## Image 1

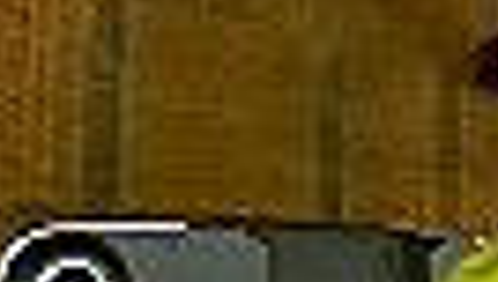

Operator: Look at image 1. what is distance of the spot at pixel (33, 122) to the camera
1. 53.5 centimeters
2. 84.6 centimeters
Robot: 2
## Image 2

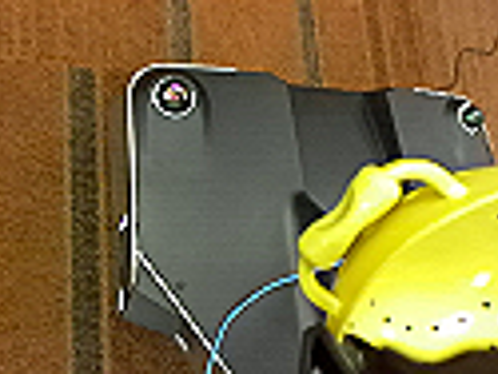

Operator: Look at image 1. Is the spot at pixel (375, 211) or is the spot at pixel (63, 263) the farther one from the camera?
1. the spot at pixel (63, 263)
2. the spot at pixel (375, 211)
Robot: 2
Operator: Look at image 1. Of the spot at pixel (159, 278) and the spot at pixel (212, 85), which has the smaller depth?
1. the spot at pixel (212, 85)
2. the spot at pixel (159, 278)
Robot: 2
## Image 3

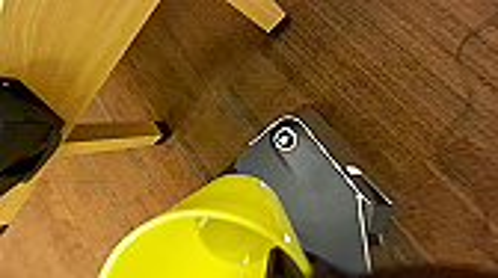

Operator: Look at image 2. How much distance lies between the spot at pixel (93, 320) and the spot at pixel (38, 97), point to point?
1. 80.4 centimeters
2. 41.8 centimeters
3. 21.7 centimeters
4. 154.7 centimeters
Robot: 2
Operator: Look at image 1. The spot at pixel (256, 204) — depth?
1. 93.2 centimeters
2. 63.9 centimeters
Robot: 1
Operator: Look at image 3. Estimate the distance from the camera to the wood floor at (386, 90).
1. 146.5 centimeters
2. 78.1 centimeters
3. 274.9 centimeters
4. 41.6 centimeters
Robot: 2
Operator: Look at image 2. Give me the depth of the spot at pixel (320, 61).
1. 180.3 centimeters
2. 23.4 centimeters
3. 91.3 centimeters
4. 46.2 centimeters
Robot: 3
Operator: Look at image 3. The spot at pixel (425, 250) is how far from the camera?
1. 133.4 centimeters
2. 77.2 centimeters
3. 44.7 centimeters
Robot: 2
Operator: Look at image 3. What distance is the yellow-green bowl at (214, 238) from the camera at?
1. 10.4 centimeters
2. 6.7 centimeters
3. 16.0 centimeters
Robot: 3
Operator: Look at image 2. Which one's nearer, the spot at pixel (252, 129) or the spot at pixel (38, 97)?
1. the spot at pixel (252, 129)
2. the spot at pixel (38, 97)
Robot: 1
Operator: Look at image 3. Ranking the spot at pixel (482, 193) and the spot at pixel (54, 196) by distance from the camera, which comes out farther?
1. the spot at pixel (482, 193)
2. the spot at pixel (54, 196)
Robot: 2
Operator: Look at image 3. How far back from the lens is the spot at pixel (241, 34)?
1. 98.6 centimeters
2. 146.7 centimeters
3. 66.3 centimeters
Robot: 1
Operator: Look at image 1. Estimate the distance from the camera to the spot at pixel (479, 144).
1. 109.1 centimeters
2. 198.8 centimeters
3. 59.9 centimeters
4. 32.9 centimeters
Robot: 1
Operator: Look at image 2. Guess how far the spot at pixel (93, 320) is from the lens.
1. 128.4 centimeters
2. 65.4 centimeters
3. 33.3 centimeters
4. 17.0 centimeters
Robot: 2
